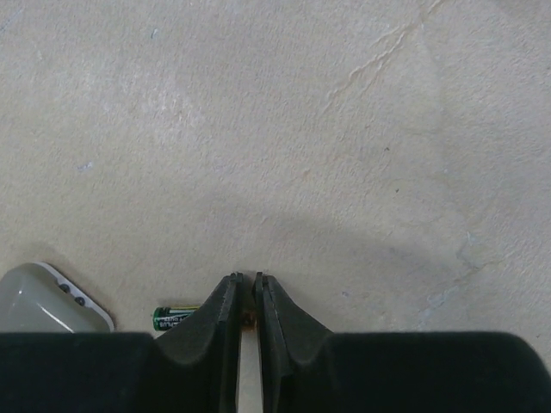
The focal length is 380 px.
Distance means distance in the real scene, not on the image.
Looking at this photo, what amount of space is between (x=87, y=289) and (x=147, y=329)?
31mm

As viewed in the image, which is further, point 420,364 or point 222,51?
point 222,51

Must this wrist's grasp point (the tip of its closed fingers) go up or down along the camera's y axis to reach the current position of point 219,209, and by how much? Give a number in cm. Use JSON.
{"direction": "up", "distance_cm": 2.7}

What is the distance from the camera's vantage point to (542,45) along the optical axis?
0.443 feet

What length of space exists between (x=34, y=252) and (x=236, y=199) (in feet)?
0.299

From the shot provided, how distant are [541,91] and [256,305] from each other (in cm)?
12.7

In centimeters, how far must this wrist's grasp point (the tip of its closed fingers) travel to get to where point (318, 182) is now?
4.6

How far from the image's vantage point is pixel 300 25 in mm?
136

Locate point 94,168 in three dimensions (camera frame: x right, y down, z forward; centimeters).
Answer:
(-7.3, -1.5, 14.7)

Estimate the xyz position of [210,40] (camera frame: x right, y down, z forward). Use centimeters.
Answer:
(-2.4, -6.1, 13.8)

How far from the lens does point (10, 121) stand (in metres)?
0.145

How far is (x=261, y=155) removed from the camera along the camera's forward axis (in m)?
0.144

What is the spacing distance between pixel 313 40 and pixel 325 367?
12.3 centimetres

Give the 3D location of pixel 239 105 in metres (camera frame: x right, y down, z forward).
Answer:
(-0.014, -0.038, 0.141)

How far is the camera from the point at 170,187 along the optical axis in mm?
147

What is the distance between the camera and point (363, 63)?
5.42 inches

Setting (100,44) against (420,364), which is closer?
(420,364)

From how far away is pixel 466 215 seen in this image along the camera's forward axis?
0.146m

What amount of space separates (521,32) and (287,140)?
89mm

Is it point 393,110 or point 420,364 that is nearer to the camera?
point 420,364

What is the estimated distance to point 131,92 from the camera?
0.464 ft

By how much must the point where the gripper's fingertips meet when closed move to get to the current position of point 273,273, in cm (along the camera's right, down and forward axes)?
(0.9, -0.1, 0.4)

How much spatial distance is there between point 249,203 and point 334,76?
0.057 meters

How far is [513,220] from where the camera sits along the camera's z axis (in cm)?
14.6

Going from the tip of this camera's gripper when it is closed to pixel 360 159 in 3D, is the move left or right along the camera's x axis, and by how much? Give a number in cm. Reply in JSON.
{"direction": "right", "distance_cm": 4.2}
